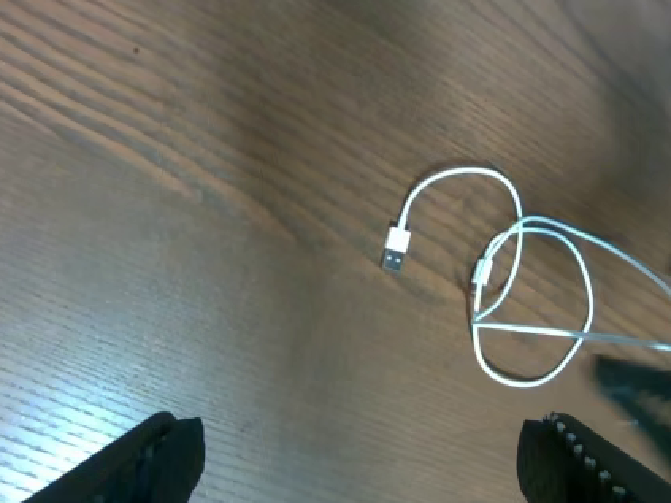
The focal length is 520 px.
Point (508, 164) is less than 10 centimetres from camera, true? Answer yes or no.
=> no
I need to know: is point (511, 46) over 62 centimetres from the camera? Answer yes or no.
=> no
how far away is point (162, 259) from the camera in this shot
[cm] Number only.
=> 29.0
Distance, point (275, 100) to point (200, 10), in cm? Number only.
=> 6.4
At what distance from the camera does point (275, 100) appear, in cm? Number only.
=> 30.6
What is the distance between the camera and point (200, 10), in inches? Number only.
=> 11.7
